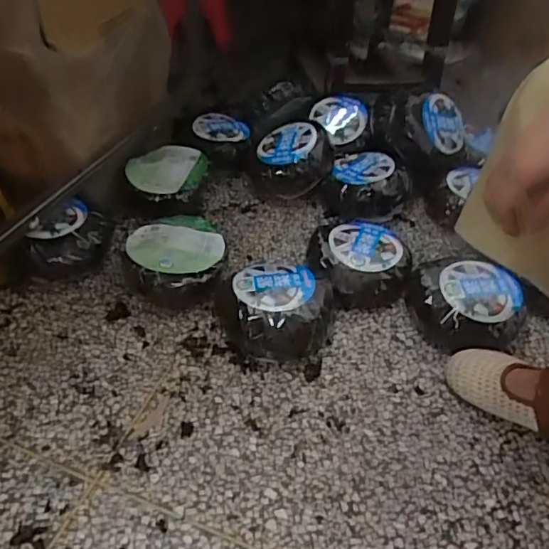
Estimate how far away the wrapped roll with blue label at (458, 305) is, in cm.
84.5
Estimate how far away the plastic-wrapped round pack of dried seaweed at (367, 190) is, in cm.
107.2
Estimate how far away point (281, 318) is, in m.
0.770
